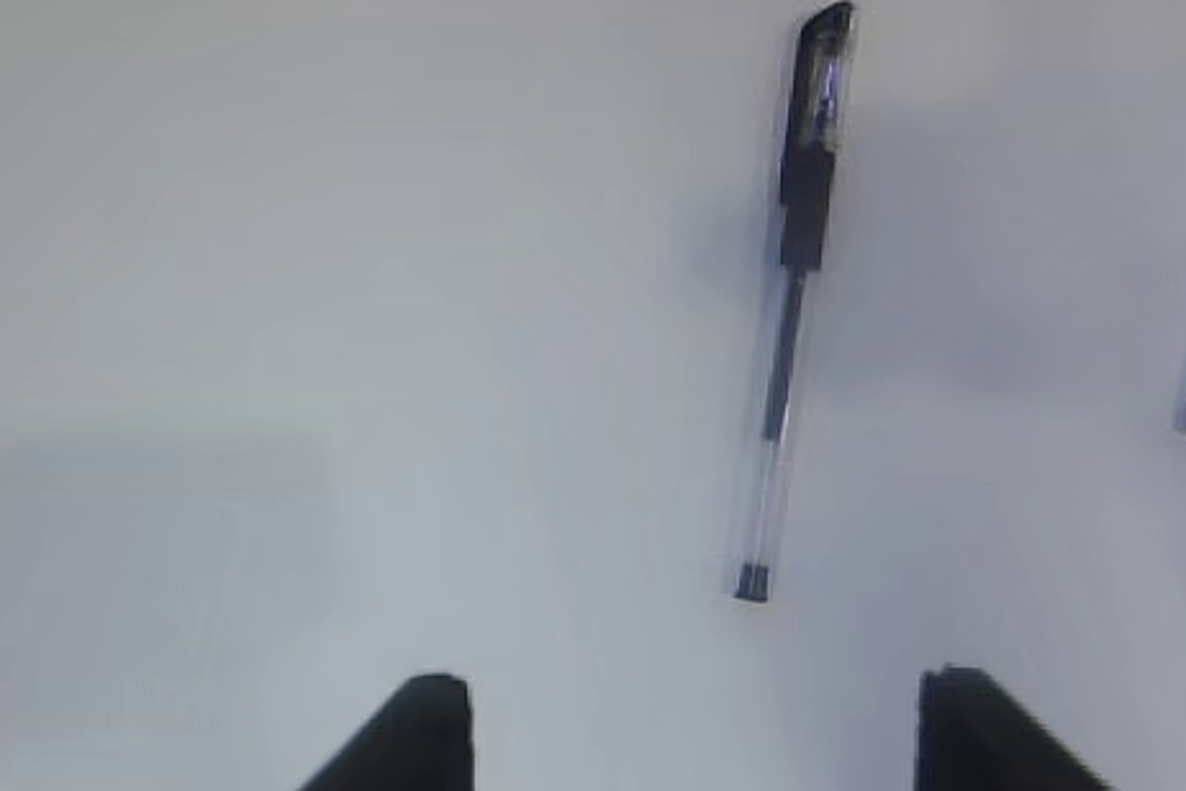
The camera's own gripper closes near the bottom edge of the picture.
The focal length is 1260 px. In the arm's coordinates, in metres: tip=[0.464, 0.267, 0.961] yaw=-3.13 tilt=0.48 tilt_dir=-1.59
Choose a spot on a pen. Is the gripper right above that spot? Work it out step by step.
Pen: pixel (827, 34)
Going straight down, the gripper lands at: (668, 643)
Error right in the image ≈ 0.038 m
Error up in the image ≈ 0.152 m
Image right, in the arm's axes = (cos(yaw), sin(yaw)) = (cos(-3.13), sin(-3.13)) = (-1.000, -0.012)
Image up, in the arm's axes = (-sin(yaw), cos(yaw)) = (0.012, -1.000)
Move = error right × image right + error up × image up = 0.038 × (-1.000, -0.012) + 0.152 × (0.012, -1.000) = (-0.036, -0.152) m
Goal = tip + move = (0.464, 0.267) + (-0.036, -0.152) = (0.428, 0.115) m
Length of the move = √((-0.036)² + (-0.152)²) = 0.156 m
Lined up (within 0.02 m)? 0.156 ≥ 0.02, so no
